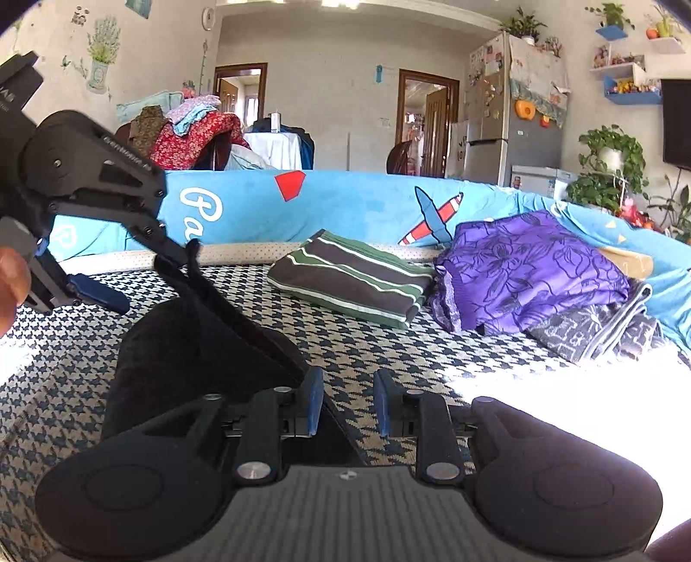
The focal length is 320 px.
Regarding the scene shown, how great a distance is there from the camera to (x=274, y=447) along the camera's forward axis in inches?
2.55

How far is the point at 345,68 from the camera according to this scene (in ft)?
10.949

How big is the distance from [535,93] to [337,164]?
2.650 metres

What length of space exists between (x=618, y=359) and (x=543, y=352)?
114 millimetres

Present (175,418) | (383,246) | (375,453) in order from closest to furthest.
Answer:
(175,418) → (375,453) → (383,246)

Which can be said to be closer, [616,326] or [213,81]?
[616,326]

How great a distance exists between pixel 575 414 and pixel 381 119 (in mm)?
4211

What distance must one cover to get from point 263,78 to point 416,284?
13.836ft

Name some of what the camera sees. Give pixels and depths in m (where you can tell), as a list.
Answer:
- black garment (194, 346)
- blue printed blanket (346, 203): 0.599 m
- houndstooth bed cover (389, 346): 0.335 m

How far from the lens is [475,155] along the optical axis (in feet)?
7.541

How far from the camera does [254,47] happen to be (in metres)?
3.076

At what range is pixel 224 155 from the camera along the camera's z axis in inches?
50.98

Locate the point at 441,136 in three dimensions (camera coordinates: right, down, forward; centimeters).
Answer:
(130.6, -227.8, 393.7)

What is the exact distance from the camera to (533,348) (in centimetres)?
32.7

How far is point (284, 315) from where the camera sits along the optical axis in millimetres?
385

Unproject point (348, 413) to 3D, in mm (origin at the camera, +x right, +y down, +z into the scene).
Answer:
(1, 88, 240)

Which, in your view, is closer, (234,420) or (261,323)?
(234,420)

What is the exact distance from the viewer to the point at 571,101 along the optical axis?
5.437ft
